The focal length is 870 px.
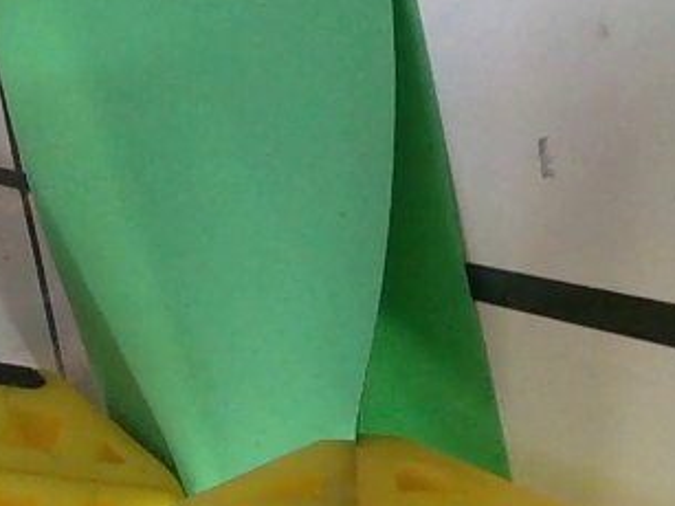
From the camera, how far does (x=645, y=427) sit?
0.078 m

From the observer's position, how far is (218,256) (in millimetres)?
123

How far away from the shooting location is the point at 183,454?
0.150 metres

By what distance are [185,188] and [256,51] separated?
0.028 metres

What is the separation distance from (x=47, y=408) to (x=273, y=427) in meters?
0.056

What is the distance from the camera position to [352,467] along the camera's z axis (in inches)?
3.29

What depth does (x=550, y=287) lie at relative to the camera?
8.1 centimetres

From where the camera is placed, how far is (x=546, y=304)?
82 mm

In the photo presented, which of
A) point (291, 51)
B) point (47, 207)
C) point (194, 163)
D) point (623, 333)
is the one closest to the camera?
point (623, 333)

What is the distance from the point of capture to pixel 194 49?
11.2 centimetres

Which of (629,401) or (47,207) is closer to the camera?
(629,401)

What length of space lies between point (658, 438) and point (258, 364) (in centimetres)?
6.0

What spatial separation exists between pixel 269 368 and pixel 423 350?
32 mm

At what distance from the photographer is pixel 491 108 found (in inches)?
3.13

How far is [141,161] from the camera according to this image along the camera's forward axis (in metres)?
0.132

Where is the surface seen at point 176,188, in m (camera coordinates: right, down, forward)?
(-0.023, -0.010, 0.126)

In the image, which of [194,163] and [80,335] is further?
[80,335]

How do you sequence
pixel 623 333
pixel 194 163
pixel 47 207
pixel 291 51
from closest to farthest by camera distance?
pixel 623 333 → pixel 291 51 → pixel 194 163 → pixel 47 207

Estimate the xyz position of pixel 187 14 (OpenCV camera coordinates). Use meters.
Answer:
(-0.020, -0.031, 0.111)

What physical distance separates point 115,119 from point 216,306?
0.034 meters

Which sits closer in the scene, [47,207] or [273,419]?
[273,419]

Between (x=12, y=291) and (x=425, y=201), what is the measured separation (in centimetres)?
13.4

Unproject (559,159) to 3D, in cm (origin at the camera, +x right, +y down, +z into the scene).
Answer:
(1.9, -0.8, 7.6)
